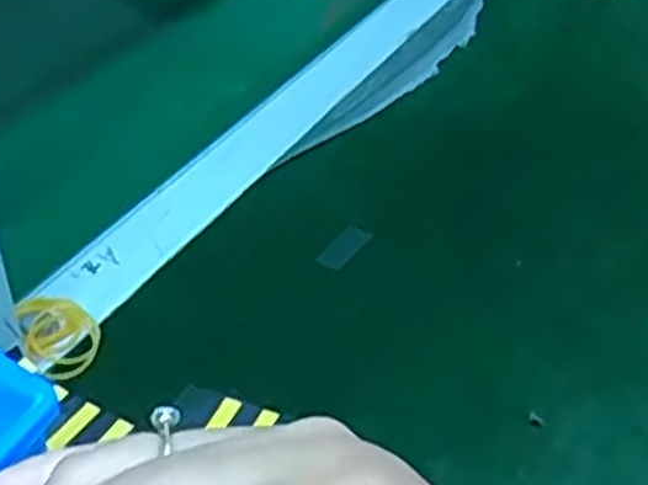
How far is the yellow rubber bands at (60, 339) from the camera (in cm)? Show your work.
Endpoints: (12, 329), (101, 330)
True span ≈ 3.9 cm
Apparent span = √((101 − 12)² + (330 − 329)²) = 89 px
Focal length ≈ 940 px
Depth = focal length × true span / apparent span = 940 × 3.9 / 89 = 41.2 cm
